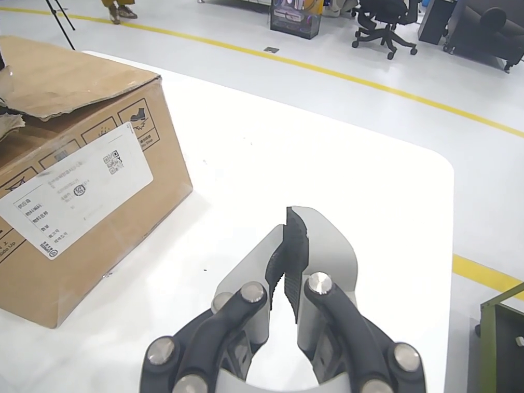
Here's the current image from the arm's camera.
### Along the viewing direction, how far away is the white shipping label (metres)? Digits only.
0.216

### Check the length of the white shipping label. I need it in metres. Digits only.
0.127

### What's the straight distance from the cardboard box at (167, 169) over to the boot symbol at (138, 116) (metres)? Digits only.
0.075

### Let me know the depth of the boot symbol. I need it in metres. Digits only.
0.244

